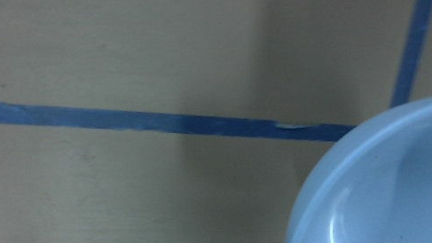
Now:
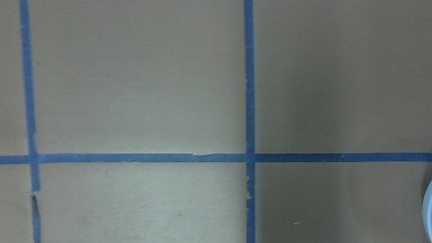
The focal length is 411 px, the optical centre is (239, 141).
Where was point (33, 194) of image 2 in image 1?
out of view
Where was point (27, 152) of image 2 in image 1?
out of view
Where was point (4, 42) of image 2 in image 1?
out of view
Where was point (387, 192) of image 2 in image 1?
out of view
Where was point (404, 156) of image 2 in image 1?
out of view
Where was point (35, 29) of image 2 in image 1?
out of view
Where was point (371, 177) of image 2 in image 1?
out of view
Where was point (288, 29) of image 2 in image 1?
out of view
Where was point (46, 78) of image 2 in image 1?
out of view
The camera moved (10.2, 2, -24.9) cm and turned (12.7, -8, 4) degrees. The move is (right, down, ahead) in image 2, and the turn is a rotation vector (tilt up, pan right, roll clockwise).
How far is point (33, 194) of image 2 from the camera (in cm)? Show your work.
Match in image 1: out of view, so can't triangulate
Estimated depth ≈ 46.2 cm
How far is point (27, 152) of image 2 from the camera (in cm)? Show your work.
Match in image 1: out of view, so can't triangulate
Estimated depth ≈ 45.8 cm
